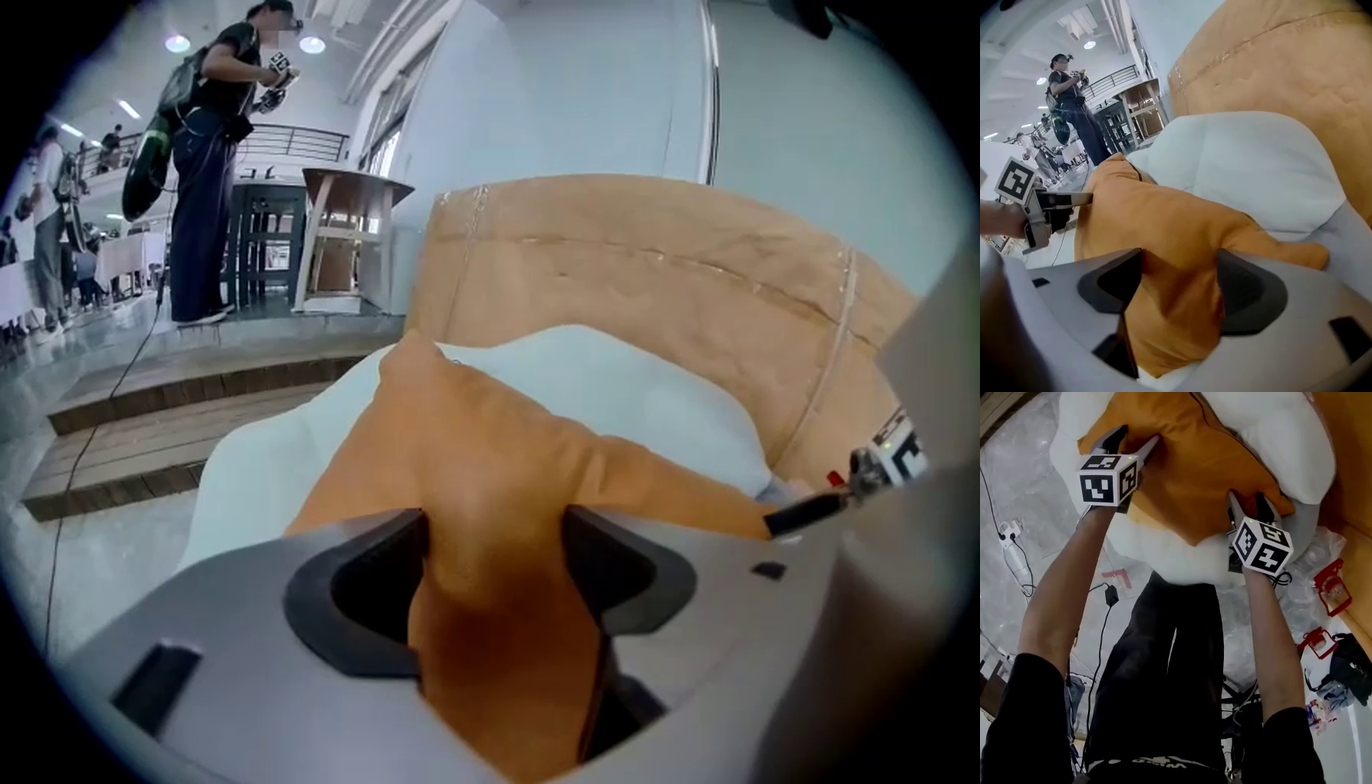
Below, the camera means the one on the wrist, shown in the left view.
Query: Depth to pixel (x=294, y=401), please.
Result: 712 mm or so.
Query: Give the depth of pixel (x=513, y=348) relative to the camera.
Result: Close to 341 mm.
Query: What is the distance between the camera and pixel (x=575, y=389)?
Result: Roughly 302 mm.
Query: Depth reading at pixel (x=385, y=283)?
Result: I'd say 1259 mm.
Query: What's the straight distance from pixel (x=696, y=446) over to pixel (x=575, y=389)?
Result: Estimated: 197 mm.
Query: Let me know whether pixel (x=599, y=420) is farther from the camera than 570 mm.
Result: No
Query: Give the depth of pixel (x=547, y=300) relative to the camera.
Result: 723 mm or so.
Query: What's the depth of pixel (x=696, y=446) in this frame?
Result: Looks like 259 mm.
